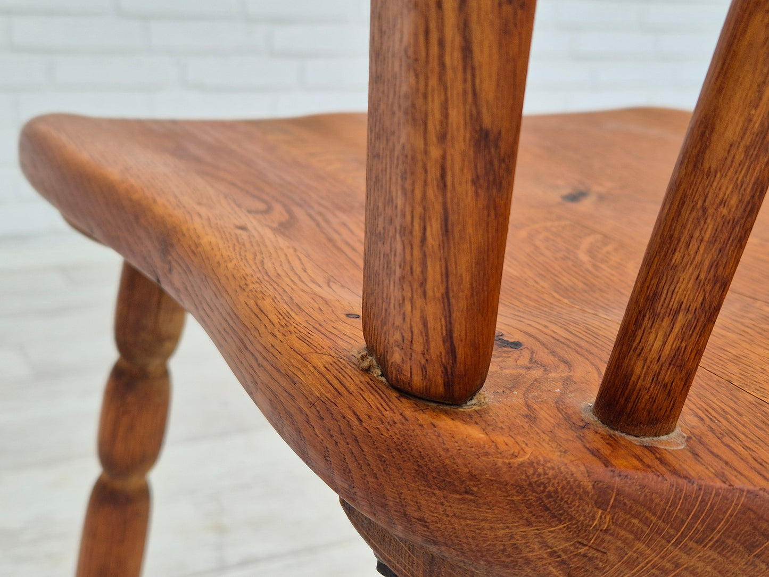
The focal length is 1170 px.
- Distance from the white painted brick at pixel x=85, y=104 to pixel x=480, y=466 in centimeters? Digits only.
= 146.5
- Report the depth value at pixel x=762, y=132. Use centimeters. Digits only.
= 60.2
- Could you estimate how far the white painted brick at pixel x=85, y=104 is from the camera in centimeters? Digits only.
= 192.3
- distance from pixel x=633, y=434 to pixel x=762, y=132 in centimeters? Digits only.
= 17.3
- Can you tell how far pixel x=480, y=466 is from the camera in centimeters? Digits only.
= 62.1
